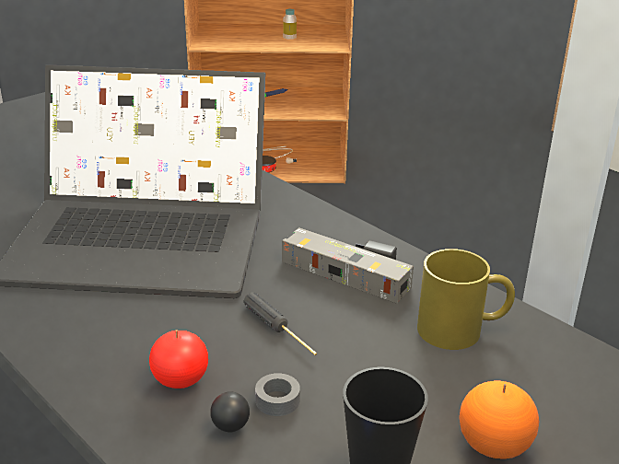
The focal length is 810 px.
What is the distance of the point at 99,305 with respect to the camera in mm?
1080

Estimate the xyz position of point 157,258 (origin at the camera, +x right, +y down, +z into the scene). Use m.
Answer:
(-0.218, 0.038, 1.161)

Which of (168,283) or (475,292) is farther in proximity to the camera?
(168,283)

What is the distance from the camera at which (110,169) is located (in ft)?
4.256

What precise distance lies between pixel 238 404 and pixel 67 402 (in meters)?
0.206

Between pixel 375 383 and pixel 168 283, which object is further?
pixel 168 283

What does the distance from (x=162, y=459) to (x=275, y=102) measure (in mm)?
2217

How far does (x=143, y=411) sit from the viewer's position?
0.906m

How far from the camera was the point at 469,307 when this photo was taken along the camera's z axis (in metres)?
0.982

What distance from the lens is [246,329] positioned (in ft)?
3.414

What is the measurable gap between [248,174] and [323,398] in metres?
0.469

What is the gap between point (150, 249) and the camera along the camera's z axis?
118.3 cm

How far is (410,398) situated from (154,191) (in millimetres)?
642

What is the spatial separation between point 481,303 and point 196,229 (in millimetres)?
460

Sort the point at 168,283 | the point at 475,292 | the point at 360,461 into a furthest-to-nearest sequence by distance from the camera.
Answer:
1. the point at 168,283
2. the point at 475,292
3. the point at 360,461

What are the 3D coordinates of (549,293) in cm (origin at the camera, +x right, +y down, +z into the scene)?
(64.4, 16.4, 218.3)

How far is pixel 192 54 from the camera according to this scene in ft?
9.083

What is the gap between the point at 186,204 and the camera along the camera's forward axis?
1.297 m

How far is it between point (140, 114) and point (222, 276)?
0.333 meters

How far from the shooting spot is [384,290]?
1097 millimetres

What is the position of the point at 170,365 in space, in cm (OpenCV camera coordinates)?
(-15.5, 14.9, 90.4)

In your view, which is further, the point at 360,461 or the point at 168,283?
the point at 168,283

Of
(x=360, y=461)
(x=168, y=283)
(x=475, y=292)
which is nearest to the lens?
(x=360, y=461)
